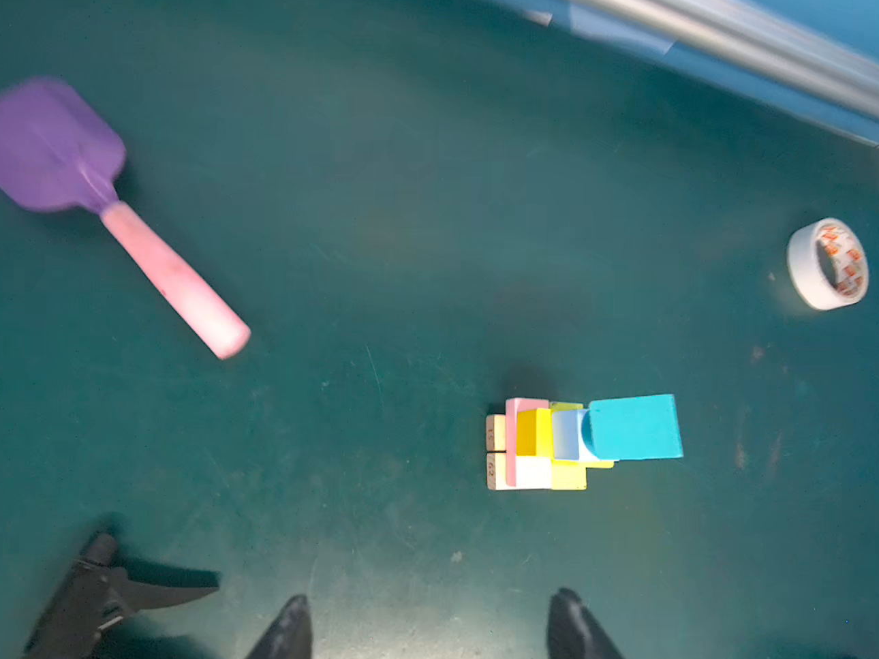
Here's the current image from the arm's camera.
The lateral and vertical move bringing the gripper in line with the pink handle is 147 mm left and 2 mm up.
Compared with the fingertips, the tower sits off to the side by 89 mm right.
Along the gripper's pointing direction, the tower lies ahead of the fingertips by 177 mm.
